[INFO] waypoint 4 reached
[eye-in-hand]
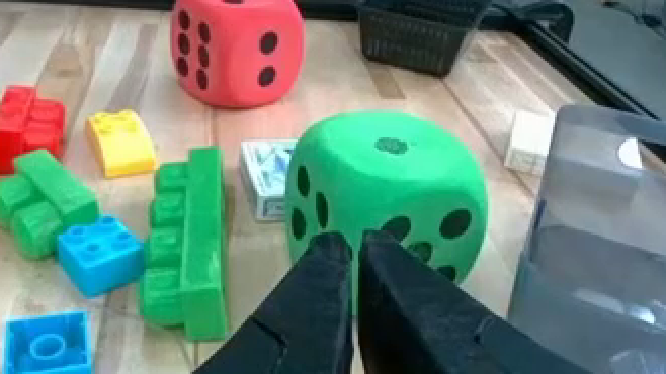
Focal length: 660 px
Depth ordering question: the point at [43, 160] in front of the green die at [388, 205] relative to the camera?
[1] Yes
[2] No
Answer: 2
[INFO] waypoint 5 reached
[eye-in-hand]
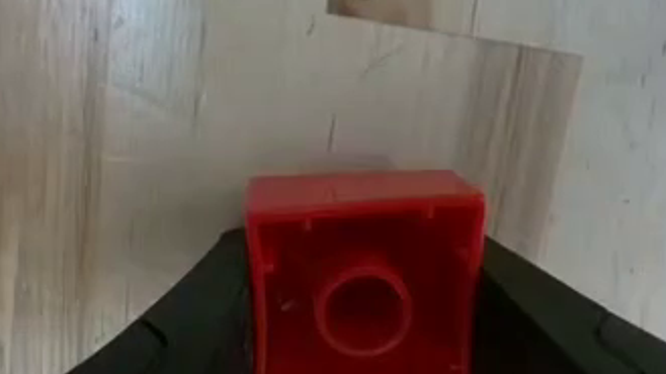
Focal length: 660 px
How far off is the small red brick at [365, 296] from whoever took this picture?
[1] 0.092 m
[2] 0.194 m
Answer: 1
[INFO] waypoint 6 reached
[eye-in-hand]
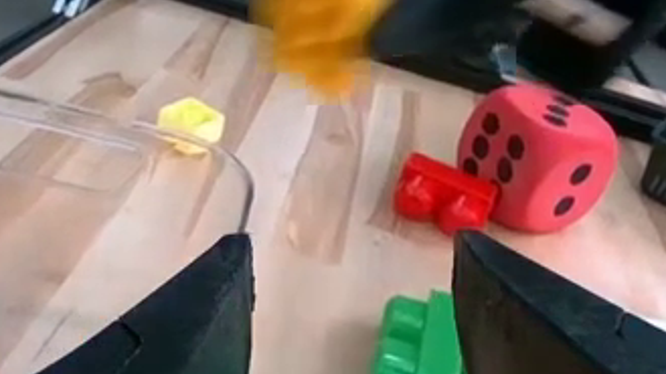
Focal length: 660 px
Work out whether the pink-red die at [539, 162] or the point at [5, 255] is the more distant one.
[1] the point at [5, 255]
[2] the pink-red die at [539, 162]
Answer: 2
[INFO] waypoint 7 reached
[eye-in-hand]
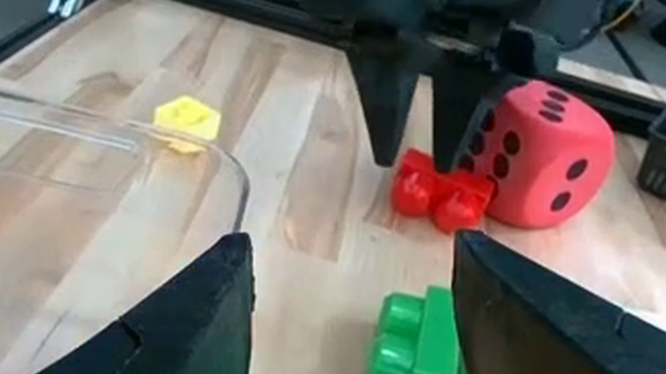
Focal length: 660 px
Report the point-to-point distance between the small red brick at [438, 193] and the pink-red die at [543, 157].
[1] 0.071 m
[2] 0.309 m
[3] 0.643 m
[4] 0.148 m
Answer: 1
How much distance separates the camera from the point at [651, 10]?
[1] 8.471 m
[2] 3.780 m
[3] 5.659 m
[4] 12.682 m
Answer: 2
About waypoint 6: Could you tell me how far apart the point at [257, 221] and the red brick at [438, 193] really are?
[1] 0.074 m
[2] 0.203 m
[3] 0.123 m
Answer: 3
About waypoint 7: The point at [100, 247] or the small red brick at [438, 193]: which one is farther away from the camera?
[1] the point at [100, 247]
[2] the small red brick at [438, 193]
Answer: 2
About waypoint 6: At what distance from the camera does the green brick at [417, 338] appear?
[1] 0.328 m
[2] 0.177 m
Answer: 1
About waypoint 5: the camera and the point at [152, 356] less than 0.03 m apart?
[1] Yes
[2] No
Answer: 2
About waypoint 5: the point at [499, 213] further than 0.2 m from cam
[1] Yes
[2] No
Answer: 2
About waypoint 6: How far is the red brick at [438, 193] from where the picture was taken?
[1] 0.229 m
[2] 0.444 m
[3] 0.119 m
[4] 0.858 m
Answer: 2
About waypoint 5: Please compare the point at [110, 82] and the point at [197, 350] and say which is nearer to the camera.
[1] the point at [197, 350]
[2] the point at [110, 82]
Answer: 1
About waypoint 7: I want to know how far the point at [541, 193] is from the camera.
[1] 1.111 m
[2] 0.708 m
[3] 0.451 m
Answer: 3
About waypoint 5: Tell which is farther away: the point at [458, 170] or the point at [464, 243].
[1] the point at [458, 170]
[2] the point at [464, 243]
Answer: 1
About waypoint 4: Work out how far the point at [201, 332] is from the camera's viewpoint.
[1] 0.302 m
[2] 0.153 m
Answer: 1
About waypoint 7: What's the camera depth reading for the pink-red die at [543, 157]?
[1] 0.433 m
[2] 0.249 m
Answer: 1
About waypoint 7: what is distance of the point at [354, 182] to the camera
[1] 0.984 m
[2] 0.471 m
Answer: 2
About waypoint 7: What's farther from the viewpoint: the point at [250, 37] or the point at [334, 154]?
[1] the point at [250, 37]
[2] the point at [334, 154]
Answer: 1
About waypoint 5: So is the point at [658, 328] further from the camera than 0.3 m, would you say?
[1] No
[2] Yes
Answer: 1
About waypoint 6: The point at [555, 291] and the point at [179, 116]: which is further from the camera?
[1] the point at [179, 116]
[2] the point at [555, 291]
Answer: 1
